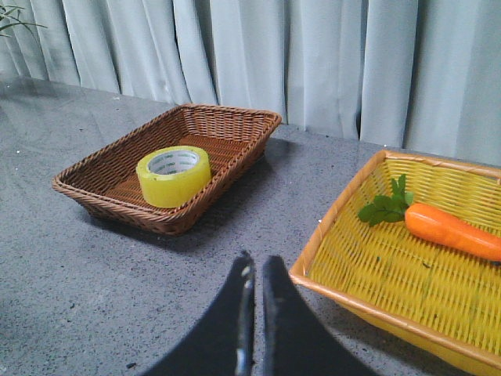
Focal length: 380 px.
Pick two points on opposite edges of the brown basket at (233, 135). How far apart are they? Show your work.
Physical size: about 34.9 cm
Edge pixels: (96, 216), (276, 113)
Apparent size = sqrt((276 - 96)^2 + (216 - 113)^2) = 207 px
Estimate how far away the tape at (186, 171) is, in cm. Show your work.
Physical size: about 10.6 cm
Edge pixels: (141, 185), (209, 166)
Apparent size = sqrt((209 - 141)^2 + (185 - 166)^2) = 71 px
Depth = focal length * physical size / apparent size = 380 * 10.6 / 71 = 56.7 cm
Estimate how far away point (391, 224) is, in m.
0.499
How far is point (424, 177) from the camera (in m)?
0.523
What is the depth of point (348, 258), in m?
0.437
